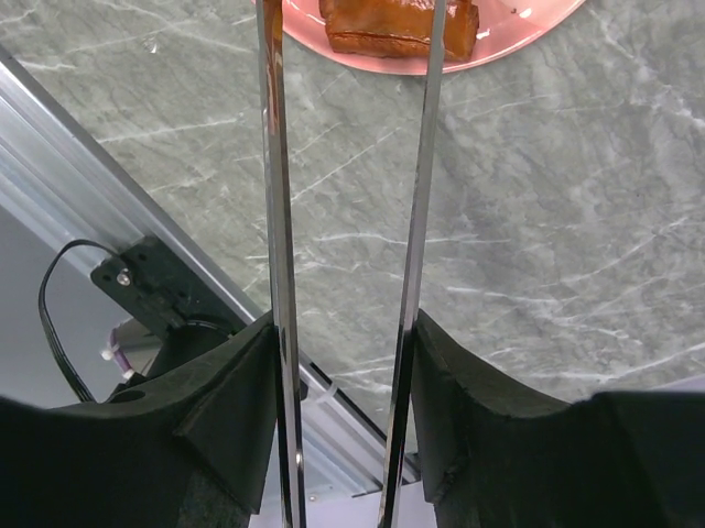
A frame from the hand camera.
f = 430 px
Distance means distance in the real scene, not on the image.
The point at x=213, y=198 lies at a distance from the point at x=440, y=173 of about 149 mm.
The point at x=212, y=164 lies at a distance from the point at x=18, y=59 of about 116 mm.
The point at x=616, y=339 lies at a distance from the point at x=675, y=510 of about 367 mm.
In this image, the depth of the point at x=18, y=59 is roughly 242 mm.
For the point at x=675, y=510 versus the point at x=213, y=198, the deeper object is the point at x=213, y=198.
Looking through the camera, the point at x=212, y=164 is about 274 mm away.
